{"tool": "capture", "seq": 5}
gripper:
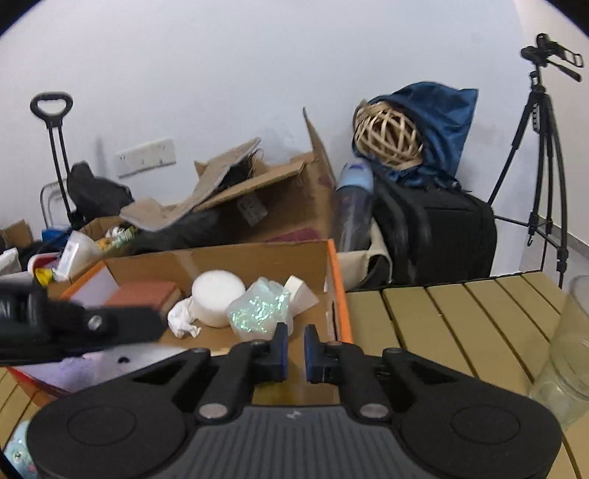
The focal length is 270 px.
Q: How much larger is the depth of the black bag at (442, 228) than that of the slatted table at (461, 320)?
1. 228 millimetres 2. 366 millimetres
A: 1.
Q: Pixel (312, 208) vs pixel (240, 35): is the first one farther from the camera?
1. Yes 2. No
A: 2.
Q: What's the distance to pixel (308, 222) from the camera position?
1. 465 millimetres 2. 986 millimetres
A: 1.
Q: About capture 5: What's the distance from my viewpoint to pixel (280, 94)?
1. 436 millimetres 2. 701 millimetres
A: 2.
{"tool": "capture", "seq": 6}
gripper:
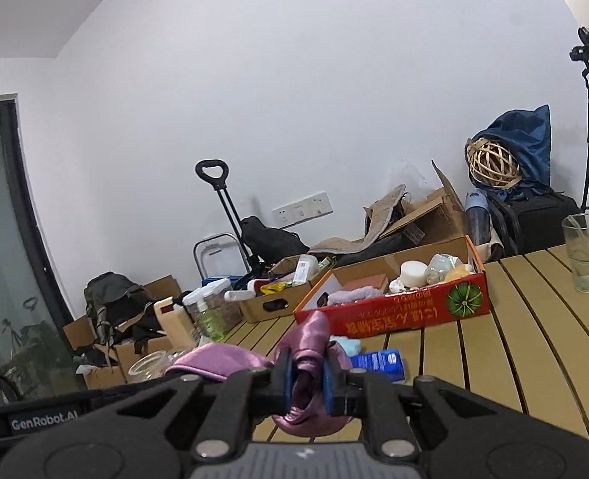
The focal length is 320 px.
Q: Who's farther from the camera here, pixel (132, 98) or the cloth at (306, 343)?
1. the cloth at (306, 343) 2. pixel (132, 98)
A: 2.
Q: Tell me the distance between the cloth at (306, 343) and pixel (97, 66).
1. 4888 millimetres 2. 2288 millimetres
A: 2.
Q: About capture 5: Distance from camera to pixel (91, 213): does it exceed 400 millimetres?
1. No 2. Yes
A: 2.
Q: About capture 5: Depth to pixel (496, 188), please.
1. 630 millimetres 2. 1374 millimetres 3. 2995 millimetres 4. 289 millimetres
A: 1.
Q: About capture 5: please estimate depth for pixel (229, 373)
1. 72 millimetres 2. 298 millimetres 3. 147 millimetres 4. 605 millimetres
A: 1.
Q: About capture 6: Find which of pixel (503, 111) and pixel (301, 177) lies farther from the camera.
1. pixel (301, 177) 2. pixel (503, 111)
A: 1.
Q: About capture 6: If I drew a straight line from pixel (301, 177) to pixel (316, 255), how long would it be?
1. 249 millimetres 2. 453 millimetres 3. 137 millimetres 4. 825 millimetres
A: 2.
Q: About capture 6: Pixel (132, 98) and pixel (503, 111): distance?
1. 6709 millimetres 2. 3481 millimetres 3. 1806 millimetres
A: 3.
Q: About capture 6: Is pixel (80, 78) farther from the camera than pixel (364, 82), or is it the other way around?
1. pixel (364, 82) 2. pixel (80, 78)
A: 2.
